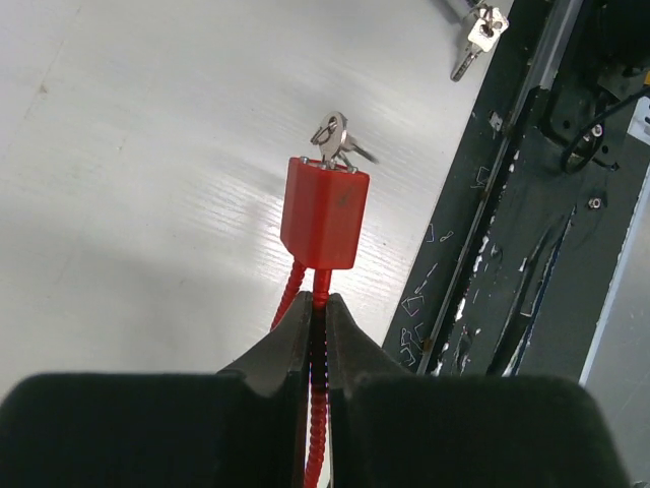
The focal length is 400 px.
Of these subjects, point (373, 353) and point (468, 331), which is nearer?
point (373, 353)

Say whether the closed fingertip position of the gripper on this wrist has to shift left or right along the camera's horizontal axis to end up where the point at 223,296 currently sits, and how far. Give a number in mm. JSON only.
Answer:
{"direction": "left", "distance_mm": 57}

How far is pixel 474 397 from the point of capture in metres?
0.033

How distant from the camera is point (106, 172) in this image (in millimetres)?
216

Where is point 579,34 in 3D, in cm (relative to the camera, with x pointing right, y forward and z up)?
(18.8, 29.1, 16.0)

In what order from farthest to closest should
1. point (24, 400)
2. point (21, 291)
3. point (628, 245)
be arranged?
point (628, 245) > point (21, 291) > point (24, 400)

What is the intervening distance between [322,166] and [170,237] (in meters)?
0.142

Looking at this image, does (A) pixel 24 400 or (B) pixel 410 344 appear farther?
(B) pixel 410 344

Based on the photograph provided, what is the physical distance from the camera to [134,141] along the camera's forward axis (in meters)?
0.220

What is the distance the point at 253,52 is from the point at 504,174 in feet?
0.632

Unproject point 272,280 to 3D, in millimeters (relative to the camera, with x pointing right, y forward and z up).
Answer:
(-33, 242, -19)

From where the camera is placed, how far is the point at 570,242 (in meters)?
0.296

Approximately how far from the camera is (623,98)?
0.971 feet

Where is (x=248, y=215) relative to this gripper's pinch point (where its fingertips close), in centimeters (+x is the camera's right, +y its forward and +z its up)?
(-4.4, 8.8, 3.9)

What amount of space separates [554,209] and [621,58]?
0.119 metres

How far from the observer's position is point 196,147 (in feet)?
0.749

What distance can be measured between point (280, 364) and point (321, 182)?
5.4 centimetres

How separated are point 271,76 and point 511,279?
0.215 metres

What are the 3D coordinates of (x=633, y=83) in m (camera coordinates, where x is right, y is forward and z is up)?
(0.234, 0.298, 0.126)

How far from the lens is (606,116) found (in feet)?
0.953

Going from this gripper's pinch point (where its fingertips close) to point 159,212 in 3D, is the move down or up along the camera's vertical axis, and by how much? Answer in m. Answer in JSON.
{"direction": "up", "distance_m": 0.039}

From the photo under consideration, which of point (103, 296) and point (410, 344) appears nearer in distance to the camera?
point (103, 296)

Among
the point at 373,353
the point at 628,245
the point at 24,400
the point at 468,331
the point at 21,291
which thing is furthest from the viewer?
the point at 628,245

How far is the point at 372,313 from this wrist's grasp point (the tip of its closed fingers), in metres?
0.117

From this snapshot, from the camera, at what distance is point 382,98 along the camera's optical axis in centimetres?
25.8

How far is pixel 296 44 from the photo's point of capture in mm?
242

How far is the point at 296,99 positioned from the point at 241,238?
0.302ft
